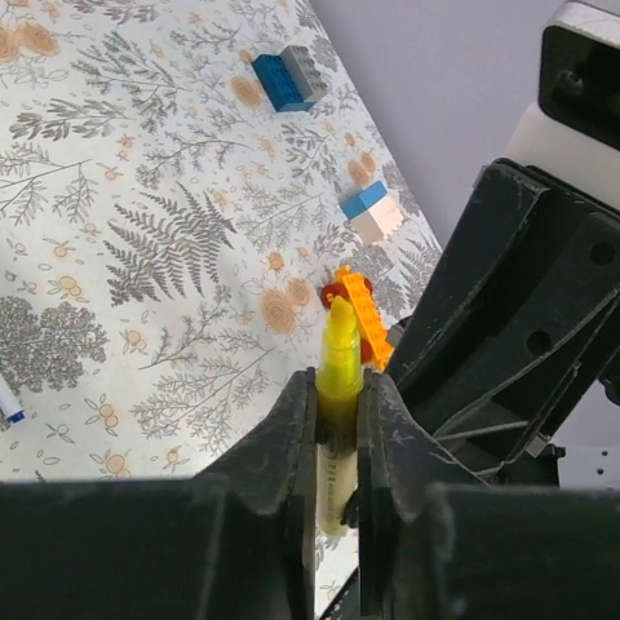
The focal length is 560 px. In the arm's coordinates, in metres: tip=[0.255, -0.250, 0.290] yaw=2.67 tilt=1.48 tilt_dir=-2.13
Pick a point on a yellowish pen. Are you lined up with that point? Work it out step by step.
Yellowish pen: pixel (341, 355)
Spot straight below the gripper: (1, 532)
Gap right in the image: about -0.023 m (as if seen from straight overhead; perspective puts the point's pixel right of the landing spot)
Gap up in the image: about -0.008 m (as if seen from straight overhead; perspective puts the point's pixel above the landing spot)
Image right, in the arm's axes = (cos(yaw), sin(yaw)) = (cos(2.67), sin(2.67)) = (-0.891, 0.454)
Image up, in the arm's axes = (-sin(yaw), cos(yaw)) = (-0.454, -0.891)
Move = gap right * image right + gap up * image up = -0.023 * (-0.891, 0.454) + (-0.008) * (-0.454, -0.891) = (0.024, -0.003) m
Goal = tip + move = (0.255, -0.250) + (0.024, -0.003) = (0.279, -0.253) m
Length of the move = sqrt(0.024^2 + (-0.003)^2) = 0.024 m
Lined up (within 0.02 m)? 0.024 >= 0.02, so no
